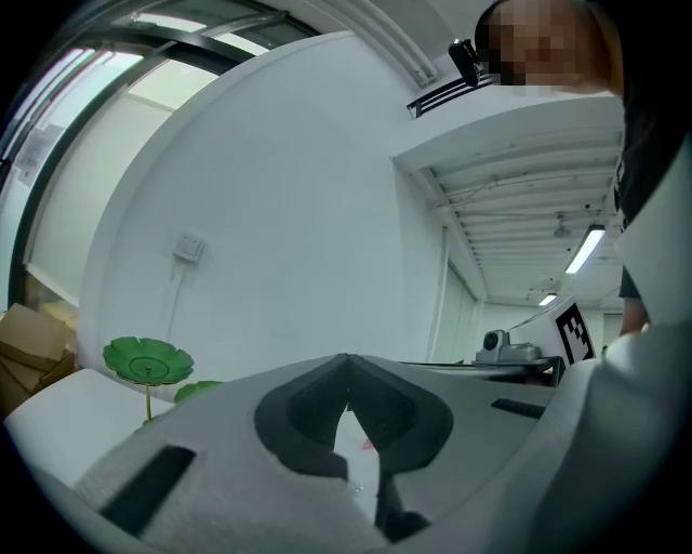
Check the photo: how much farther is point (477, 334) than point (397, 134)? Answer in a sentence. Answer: I'd say 97 in.
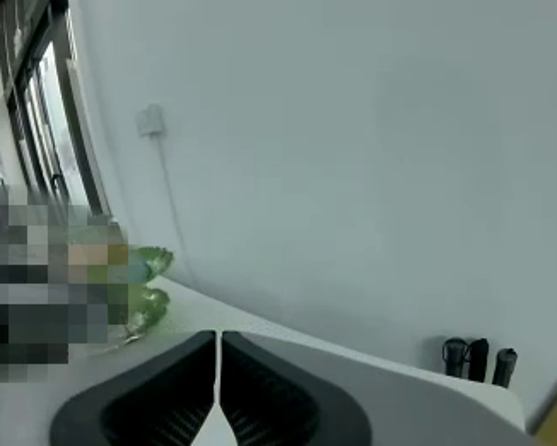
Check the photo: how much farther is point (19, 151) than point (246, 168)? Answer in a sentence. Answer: I'd say 80 in.
